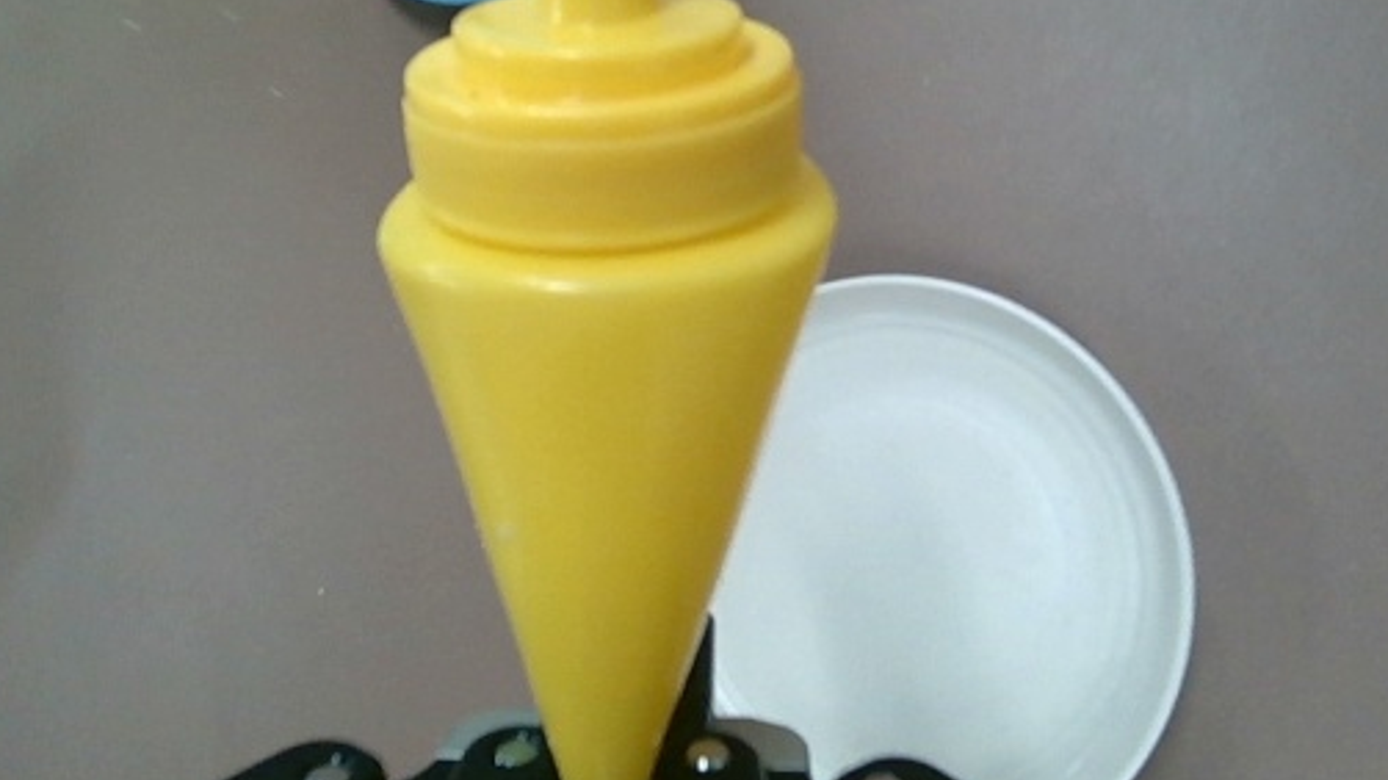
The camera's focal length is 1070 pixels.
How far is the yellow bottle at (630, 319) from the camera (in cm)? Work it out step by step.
True size ≈ 3.7 cm
Endpoints: (381, 253), (785, 361)
Apparent size = √((785 - 381)² + (361 - 253)²) = 418 px
Depth = focal length · true size / apparent size = 1070 · 3.7 / 418 = 9.5 cm
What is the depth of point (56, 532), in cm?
54.0
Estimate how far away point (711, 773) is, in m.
0.113
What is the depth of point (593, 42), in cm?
8.8
